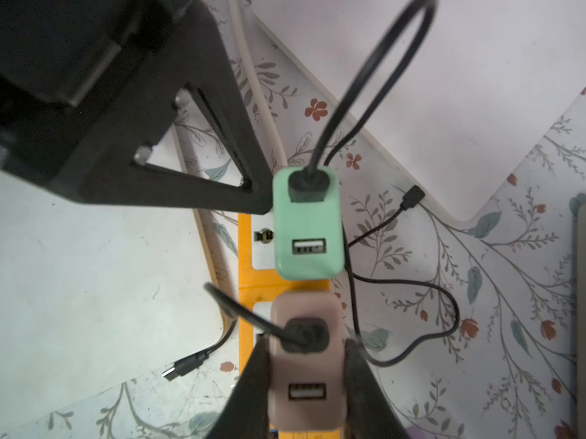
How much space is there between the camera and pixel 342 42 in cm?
17.4

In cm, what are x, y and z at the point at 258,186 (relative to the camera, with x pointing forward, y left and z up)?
(11.0, 1.5, 1.4)

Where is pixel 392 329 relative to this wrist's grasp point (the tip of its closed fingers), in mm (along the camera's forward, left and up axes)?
(60, -58, -17)

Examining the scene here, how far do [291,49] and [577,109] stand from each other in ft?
0.741

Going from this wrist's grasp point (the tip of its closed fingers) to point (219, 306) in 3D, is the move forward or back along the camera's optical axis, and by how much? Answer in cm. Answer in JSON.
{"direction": "forward", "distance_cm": 5.2}

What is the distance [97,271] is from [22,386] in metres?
0.065

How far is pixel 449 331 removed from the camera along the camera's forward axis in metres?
0.151

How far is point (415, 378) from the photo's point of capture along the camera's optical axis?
0.496 ft

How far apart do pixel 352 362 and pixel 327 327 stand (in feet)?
0.043

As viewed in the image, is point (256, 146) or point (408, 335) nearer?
point (256, 146)

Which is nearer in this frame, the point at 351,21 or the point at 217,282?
the point at 217,282

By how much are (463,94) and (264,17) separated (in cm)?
15.2

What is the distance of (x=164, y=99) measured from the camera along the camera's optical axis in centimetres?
6.8

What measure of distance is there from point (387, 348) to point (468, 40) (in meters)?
0.214

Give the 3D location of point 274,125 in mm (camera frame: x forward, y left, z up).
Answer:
(177, 12, 63)

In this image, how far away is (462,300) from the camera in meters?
0.158

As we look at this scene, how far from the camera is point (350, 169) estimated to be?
0.174m

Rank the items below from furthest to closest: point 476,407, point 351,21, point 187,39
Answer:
point 351,21 > point 476,407 > point 187,39

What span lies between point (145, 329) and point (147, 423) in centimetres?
5.3

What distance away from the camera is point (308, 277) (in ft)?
0.291

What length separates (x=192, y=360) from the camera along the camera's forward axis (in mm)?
152

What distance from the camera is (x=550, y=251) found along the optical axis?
0.161 m

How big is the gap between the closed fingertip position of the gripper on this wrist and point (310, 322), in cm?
2.3

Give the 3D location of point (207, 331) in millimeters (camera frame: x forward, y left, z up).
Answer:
(146, 49, -60)

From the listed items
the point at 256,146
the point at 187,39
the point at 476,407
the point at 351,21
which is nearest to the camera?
the point at 187,39

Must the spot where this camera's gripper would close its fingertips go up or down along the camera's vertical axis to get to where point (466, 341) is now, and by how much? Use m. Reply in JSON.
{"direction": "down", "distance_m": 0.025}
